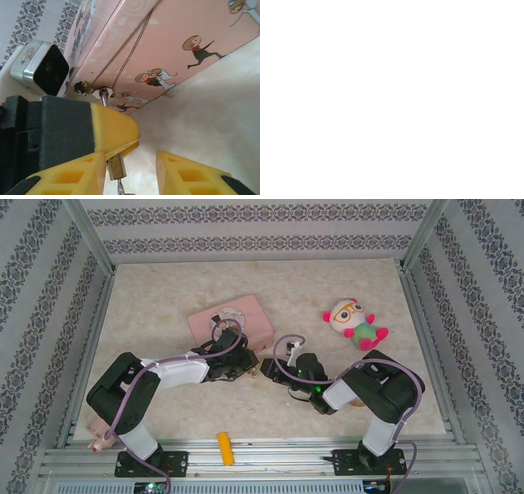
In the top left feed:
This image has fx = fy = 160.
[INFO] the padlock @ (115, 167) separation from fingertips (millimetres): 25
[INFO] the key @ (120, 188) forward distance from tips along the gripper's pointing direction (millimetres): 10
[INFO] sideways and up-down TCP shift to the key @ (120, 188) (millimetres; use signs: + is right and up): (-8, -40)
